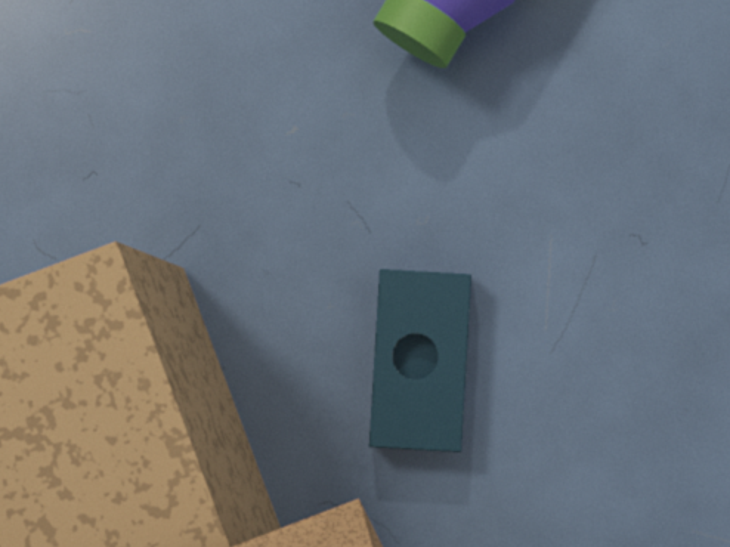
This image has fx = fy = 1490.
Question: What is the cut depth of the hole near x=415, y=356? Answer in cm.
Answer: 0.7

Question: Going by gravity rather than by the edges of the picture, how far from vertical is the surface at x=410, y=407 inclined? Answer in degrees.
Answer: 90

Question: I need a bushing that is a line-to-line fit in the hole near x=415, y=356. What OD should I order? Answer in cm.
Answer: 1.6

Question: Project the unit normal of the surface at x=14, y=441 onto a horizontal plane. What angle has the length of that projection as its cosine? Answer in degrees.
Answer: 90

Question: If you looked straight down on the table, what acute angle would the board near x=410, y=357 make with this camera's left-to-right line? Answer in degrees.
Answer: 86

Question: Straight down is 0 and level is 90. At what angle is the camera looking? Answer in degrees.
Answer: 6

